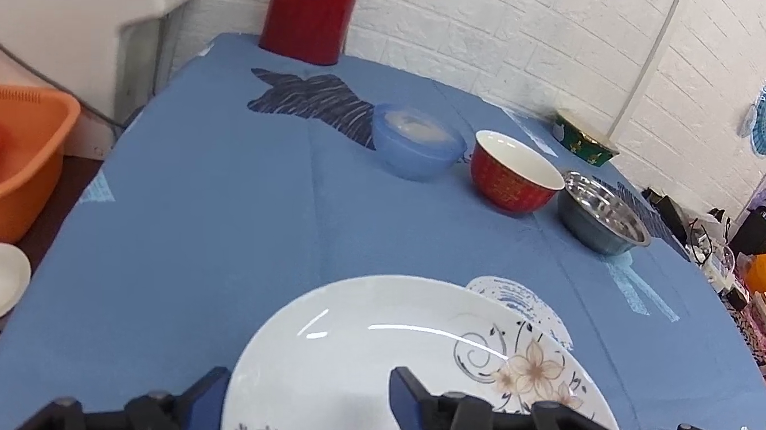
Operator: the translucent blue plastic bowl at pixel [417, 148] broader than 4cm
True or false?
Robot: True.
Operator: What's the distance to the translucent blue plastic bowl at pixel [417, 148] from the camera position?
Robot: 37.5cm.
